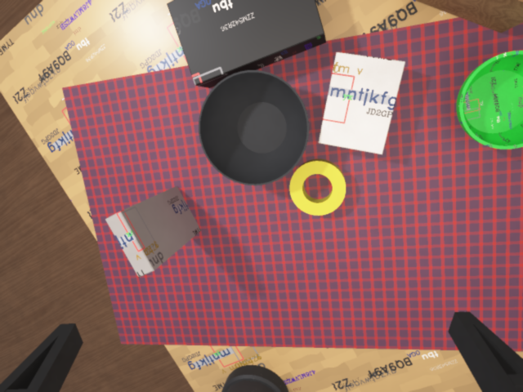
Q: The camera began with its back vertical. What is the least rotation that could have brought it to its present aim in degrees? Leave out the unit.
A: 72
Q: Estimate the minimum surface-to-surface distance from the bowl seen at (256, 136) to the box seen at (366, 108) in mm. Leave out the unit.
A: 11
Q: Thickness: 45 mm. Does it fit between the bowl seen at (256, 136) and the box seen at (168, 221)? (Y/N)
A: Y
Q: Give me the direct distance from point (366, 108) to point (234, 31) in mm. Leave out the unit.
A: 145
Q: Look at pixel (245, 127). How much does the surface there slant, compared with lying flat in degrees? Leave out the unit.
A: 0
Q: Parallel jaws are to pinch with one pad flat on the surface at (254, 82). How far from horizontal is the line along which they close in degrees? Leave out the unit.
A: 32
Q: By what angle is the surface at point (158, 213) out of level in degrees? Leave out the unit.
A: 90
